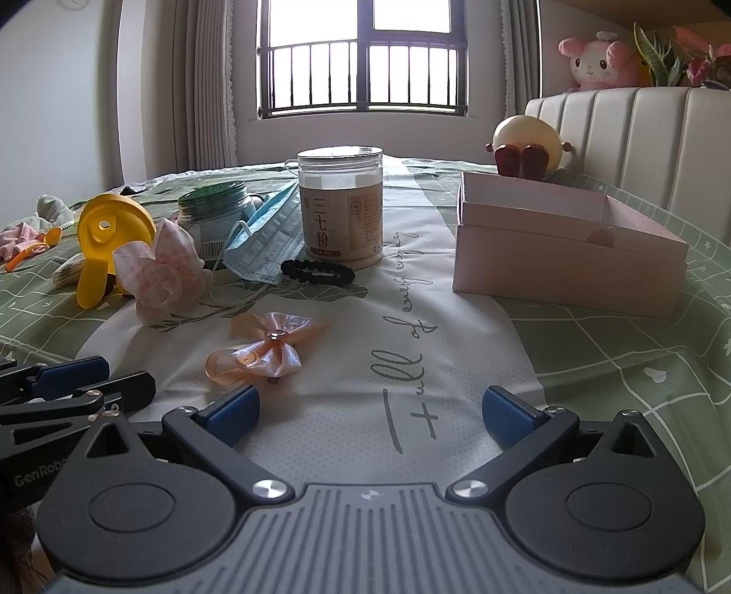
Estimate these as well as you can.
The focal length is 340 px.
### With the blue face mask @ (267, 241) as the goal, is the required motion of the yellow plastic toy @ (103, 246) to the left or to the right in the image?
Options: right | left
right

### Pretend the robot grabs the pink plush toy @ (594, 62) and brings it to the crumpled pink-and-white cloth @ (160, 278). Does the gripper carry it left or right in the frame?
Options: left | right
left

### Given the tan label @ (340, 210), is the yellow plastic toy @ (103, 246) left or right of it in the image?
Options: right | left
left

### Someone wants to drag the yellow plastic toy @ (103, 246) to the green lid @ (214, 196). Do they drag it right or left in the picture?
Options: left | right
right

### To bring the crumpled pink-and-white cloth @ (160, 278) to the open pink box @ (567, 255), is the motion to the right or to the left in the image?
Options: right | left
right

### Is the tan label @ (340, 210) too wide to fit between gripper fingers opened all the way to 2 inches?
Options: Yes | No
Yes

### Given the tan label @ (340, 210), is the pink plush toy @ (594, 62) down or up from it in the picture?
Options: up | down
up

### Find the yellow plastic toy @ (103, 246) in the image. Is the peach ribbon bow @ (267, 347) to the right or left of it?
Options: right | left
right

